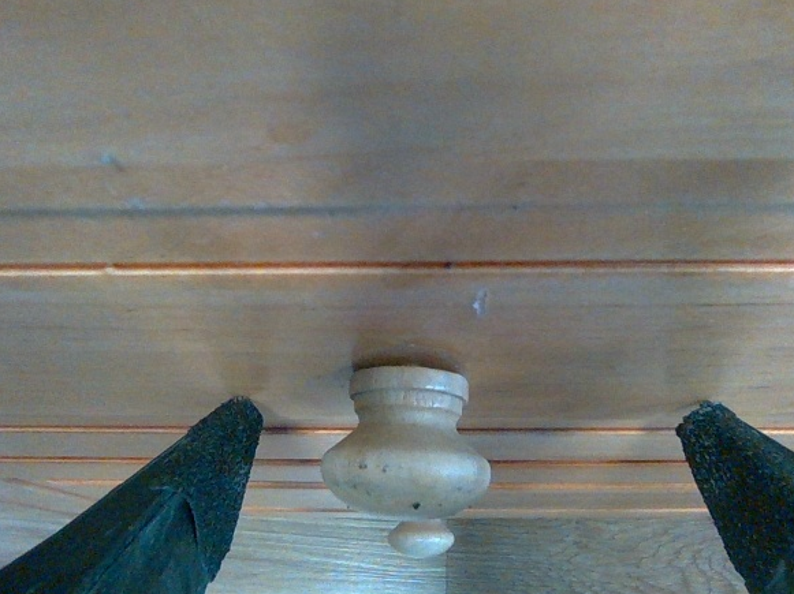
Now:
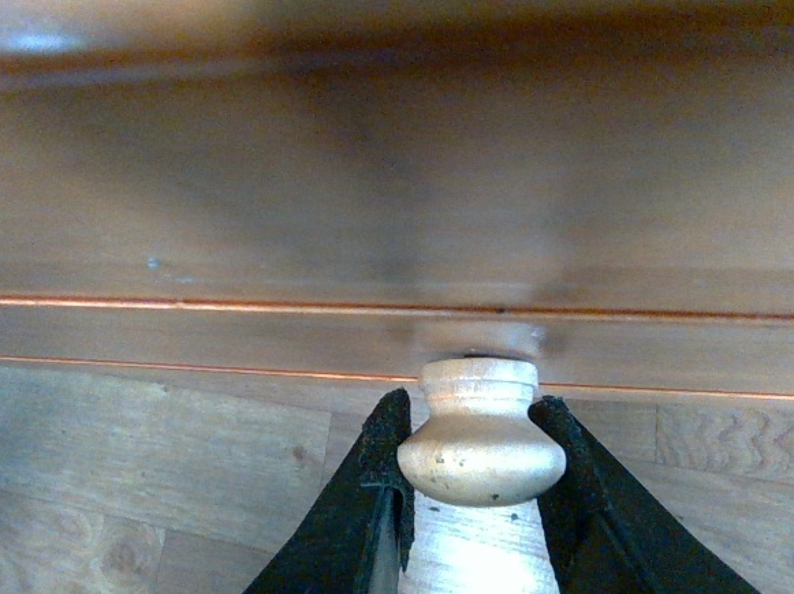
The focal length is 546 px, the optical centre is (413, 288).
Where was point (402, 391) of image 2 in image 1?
on the gripper
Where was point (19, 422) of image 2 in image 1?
out of view
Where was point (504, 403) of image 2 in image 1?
moved
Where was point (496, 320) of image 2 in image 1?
moved
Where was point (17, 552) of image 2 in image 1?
out of view
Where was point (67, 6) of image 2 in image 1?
out of view
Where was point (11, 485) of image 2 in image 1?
out of view
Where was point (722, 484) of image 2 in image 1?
out of view
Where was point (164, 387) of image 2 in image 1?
out of view
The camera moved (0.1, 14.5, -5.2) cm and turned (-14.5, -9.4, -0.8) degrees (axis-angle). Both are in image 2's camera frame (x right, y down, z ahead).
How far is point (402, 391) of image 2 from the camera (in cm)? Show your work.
Same point in image 1: it moves with the camera, so can't triangulate
Depth ≈ 9.5 cm
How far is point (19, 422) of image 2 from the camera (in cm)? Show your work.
Same point in image 1: out of view, so can't triangulate
Depth ≈ 48.5 cm
